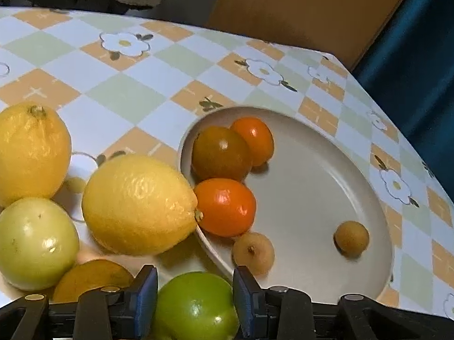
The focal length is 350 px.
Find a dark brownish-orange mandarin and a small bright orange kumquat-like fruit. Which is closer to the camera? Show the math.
Dark brownish-orange mandarin: at (221, 153), depth ≈ 22.5 cm
Small bright orange kumquat-like fruit: at (254, 140), depth ≈ 25.9 cm
Depths: 22.5 < 25.9
Answer: dark brownish-orange mandarin
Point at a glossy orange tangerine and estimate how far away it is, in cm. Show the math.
Position in the image: (226, 206)
Edges: (225, 178), (225, 238)
Apparent size = 238 - 178 = 60 px
Actual size ≈ 3.7 cm
Depth = focal length × actual size / apparent size = 350 × 3.7 / 60 = 21.6 cm
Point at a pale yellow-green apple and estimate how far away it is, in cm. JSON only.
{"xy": [34, 243], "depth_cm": 14.2}
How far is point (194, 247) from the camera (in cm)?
21.9
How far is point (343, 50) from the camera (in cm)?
60.6
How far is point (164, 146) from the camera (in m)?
0.268
